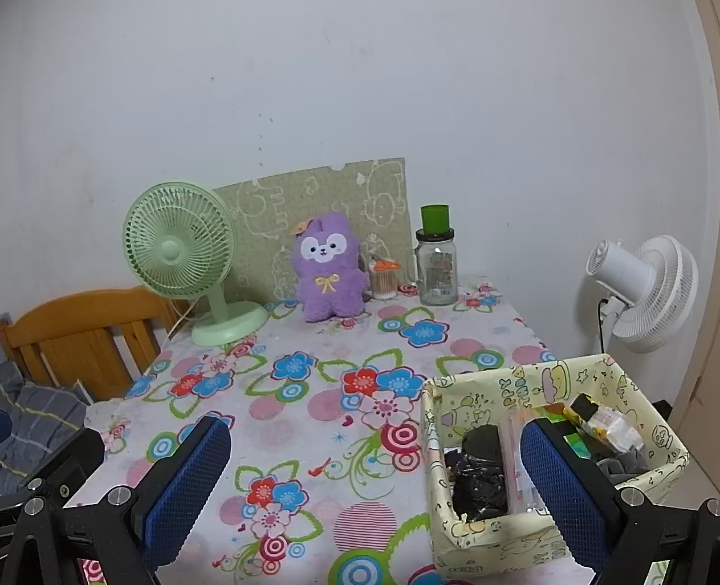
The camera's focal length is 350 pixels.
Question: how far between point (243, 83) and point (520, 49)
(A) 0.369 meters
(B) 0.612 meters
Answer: B

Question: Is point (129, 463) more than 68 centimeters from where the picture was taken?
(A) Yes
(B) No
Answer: B

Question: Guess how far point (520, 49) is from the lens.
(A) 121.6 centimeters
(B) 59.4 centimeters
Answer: B

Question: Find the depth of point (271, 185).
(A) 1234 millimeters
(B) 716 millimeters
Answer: B

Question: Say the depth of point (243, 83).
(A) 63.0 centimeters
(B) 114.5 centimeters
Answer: A

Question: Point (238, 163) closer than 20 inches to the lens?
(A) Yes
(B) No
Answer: B

